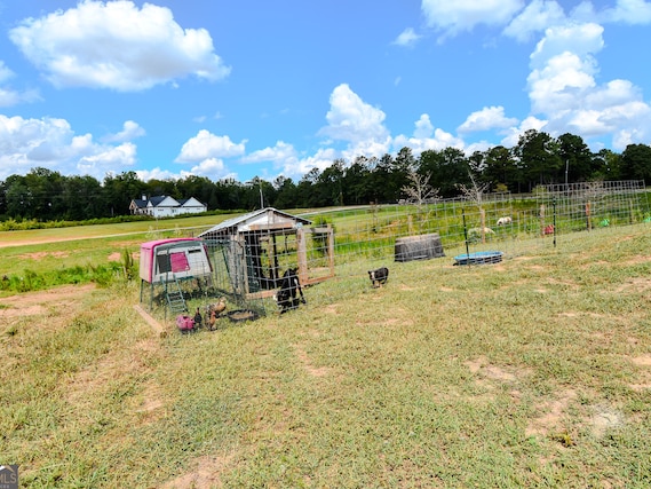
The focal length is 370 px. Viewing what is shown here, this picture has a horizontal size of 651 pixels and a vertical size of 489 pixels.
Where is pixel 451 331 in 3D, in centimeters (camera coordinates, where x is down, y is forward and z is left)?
(123, 529, -177)

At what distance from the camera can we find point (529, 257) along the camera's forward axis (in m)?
10.1

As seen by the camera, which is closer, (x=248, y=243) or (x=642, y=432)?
(x=642, y=432)

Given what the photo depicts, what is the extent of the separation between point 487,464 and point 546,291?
4.98m

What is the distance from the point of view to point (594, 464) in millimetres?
2714

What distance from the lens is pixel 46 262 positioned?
17536mm

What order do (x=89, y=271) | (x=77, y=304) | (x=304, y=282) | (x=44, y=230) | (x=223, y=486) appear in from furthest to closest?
(x=44, y=230)
(x=89, y=271)
(x=77, y=304)
(x=304, y=282)
(x=223, y=486)

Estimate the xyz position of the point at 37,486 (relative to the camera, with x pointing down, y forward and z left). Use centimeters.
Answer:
(185, 275, 221)

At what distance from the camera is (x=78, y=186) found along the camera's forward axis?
2601 inches

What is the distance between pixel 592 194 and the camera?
49.8 feet

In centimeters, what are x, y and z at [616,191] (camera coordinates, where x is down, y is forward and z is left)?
(-213, 1545, -1173)

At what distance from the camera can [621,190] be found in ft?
48.2

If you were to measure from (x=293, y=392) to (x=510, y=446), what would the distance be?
6.67ft

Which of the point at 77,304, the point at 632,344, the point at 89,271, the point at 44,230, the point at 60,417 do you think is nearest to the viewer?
the point at 60,417

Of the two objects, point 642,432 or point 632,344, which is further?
point 632,344

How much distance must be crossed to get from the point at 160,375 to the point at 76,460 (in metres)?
1.56

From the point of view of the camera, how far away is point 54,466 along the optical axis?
294 cm

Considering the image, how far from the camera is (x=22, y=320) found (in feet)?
26.0

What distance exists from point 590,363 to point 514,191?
6773 centimetres

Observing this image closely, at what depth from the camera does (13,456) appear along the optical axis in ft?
10.1

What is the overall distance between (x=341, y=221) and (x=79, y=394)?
18161 millimetres

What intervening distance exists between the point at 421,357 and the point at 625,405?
73.8 inches

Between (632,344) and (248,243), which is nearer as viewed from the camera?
(632,344)
